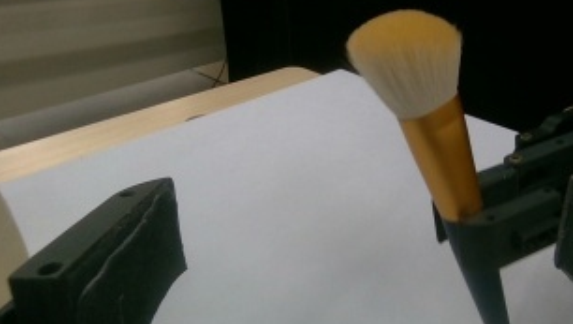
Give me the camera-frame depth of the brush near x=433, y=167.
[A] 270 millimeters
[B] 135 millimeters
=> B
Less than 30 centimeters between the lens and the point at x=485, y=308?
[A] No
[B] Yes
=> B
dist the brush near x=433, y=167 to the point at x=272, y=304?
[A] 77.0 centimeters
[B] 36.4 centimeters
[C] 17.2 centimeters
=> C
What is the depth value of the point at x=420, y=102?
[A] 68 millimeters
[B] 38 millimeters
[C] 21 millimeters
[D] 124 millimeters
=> D
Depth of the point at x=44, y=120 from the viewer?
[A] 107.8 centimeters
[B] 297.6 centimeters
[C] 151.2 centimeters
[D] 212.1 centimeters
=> C
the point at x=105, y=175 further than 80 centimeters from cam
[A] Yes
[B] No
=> B
